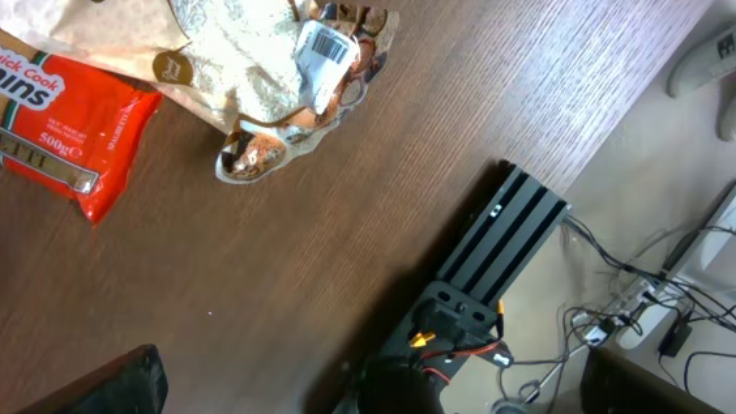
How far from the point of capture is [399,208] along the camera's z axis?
1.079ft

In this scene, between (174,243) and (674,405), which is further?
(174,243)

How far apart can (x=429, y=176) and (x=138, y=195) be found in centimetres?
21.2

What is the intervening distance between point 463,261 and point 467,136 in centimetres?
9.7

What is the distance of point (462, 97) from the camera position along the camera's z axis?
1.017ft

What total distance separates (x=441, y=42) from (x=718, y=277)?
142.4cm

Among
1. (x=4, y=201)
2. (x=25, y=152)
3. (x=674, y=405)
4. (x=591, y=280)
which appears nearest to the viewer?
(x=674, y=405)

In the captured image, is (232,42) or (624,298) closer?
(232,42)

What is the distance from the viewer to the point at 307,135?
0.885 feet

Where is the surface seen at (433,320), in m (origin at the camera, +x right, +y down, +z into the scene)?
(0.051, 0.088, 0.327)

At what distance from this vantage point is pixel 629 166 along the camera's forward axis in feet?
3.683

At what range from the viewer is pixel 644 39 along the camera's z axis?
0.313 m

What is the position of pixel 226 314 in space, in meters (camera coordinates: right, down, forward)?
(-0.113, 0.085, 0.337)

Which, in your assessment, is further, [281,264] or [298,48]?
[281,264]

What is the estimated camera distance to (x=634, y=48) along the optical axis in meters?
0.314

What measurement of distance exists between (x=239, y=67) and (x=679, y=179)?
50.94 inches

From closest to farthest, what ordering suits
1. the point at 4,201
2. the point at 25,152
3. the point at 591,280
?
the point at 25,152, the point at 4,201, the point at 591,280

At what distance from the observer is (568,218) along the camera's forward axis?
114.6cm

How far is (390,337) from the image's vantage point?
0.330m

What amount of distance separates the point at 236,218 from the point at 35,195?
0.445ft

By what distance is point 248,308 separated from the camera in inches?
13.32

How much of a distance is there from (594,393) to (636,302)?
136.6 cm

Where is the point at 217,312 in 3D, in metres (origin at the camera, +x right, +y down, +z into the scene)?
(-0.119, 0.084, 0.336)
